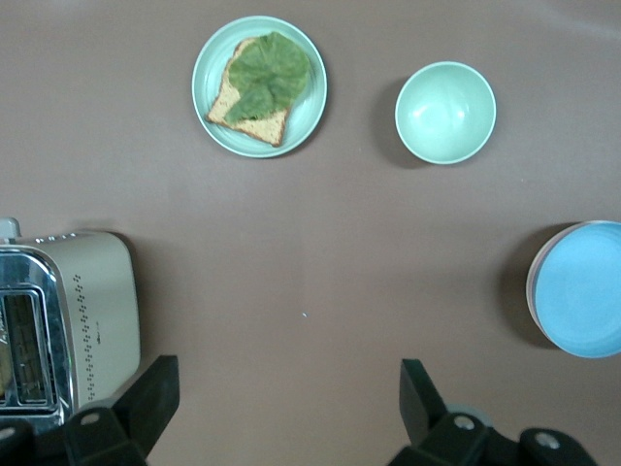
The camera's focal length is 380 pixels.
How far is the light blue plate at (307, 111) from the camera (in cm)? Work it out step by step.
Physical size ≈ 19.8 cm
Edges: (192, 87), (326, 87)
Apparent size = 326 - 192 = 134 px
Depth = focal length × physical size / apparent size = 380 × 19.8 / 134 = 56.1 cm
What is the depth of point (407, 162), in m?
0.571
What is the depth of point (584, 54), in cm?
53.9
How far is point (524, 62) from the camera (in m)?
0.544
